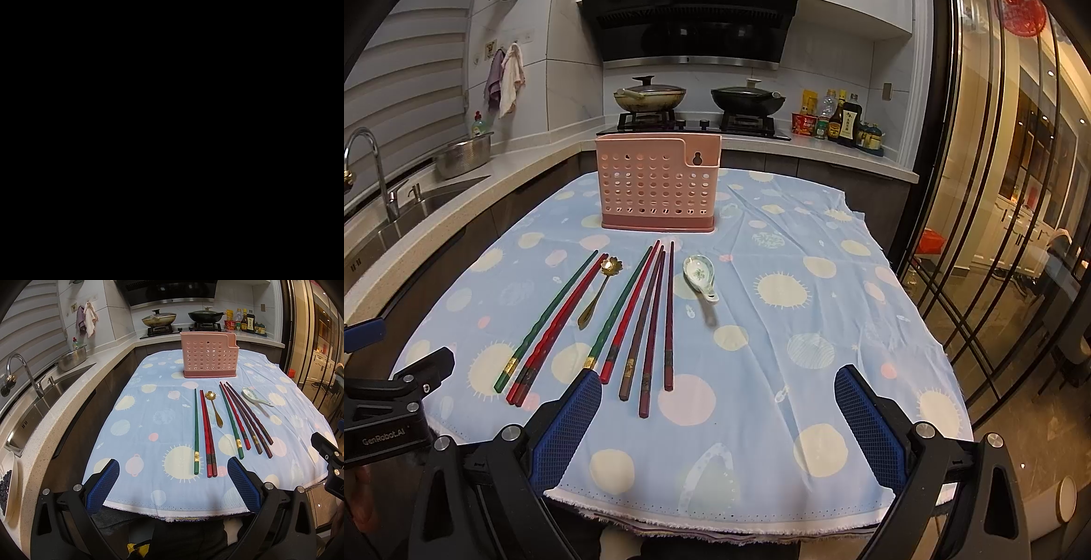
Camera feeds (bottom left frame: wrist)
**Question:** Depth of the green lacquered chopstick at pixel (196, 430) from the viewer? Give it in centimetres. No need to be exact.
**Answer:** 26 centimetres

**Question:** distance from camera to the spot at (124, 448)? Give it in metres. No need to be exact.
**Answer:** 0.24 metres

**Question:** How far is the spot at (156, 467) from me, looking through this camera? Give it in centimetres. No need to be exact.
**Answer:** 21 centimetres

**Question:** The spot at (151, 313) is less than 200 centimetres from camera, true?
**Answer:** yes

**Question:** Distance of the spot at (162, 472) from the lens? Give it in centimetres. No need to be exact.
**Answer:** 20 centimetres

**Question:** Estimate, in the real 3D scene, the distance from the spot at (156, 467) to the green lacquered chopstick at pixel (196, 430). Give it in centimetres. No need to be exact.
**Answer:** 10 centimetres

